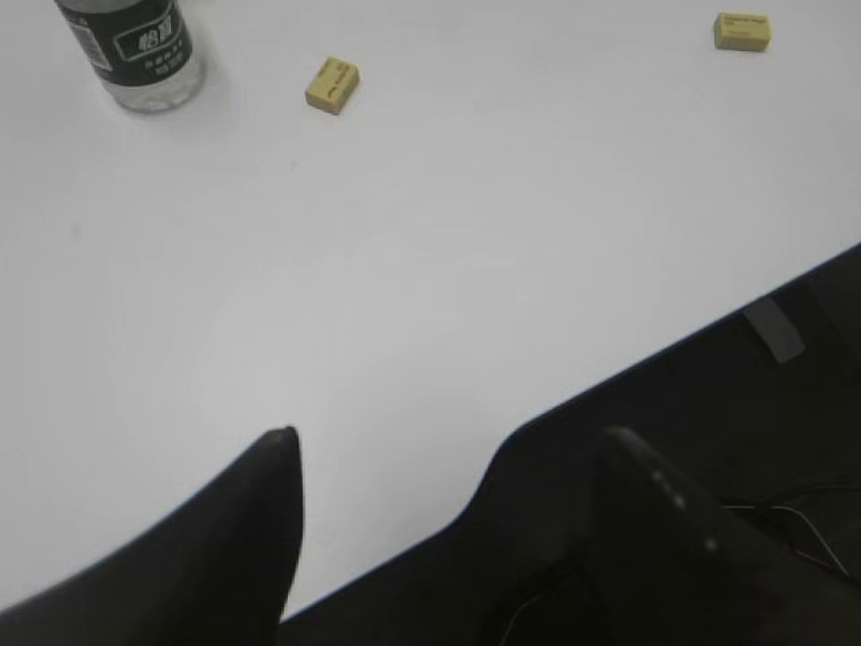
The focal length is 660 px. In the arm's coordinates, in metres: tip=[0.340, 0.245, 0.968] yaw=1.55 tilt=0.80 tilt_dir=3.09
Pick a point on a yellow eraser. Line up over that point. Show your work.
Yellow eraser: pixel (337, 80)
Where the gripper would land: (421, 561)
Error right in the picture ≈ -0.057 m
Error up in the picture ≈ 0.272 m
Picture right, in the arm's axes = (cos(yaw), sin(yaw)) = (cos(1.55), sin(1.55)) = (0.021, 1.000)
Picture up, in the arm's axes = (-sin(yaw), cos(yaw)) = (-1.000, 0.021)
Move = error right × picture right + error up × picture up = -0.057 × (0.021, 1.000) + 0.272 × (-1.000, 0.021) = (-0.273, -0.051) m
New position = tip + move = (0.340, 0.245) + (-0.273, -0.051) = (0.067, 0.194) m
Distance to move = √((-0.273)² + (-0.051)²) = 0.278 m
Lined up already (within 0.02 m)? 0.278 ≥ 0.02, so no
